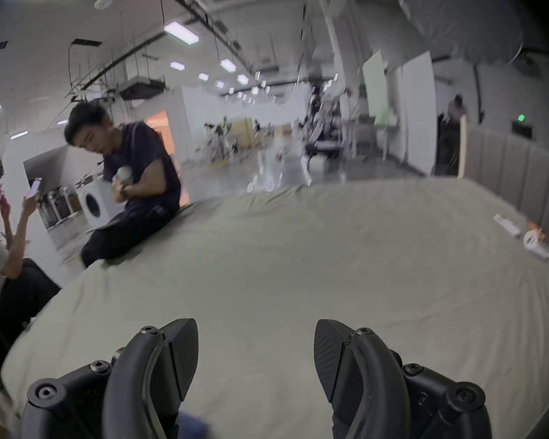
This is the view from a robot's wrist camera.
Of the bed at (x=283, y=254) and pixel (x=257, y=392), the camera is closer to pixel (x=257, y=392).
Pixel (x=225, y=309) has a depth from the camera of 356 mm.
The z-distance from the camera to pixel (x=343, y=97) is 4681 mm.
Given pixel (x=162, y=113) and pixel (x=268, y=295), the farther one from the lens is pixel (x=162, y=113).
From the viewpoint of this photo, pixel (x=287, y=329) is 305 mm away.
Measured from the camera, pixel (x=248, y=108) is 6232 mm away.
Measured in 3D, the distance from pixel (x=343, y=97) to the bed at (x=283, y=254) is 5761 mm.
